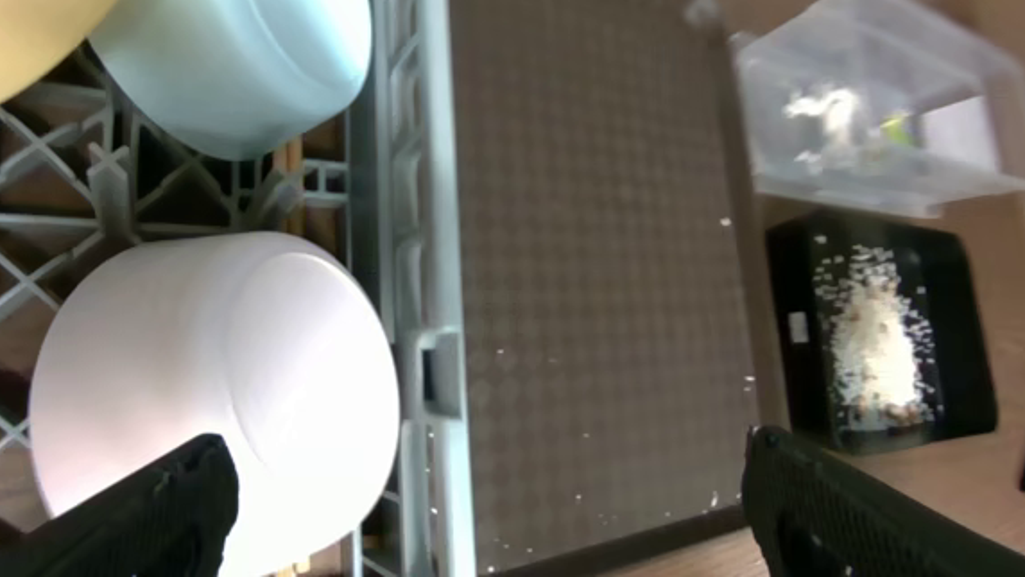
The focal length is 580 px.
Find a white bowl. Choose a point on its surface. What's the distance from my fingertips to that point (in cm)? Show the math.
Where the fingertips would meet: pixel (476, 461), depth: about 9.5 cm
White bowl: pixel (228, 400), depth: about 14.8 cm
Ahead = object depth - fingertip depth = 14.8 - 9.5 = 5.3 cm
Right of the fingertips: about -6.4 cm
Down from the fingertips: about 0.3 cm
Straight-line distance = sqrt(ahead^2 + right^2 + down^2) = sqrt(5.3^2 + (-6.4)^2 + 0.3^2) = 8.3 cm
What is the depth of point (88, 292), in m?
0.17
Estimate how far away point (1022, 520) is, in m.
0.60
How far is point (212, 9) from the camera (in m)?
0.17
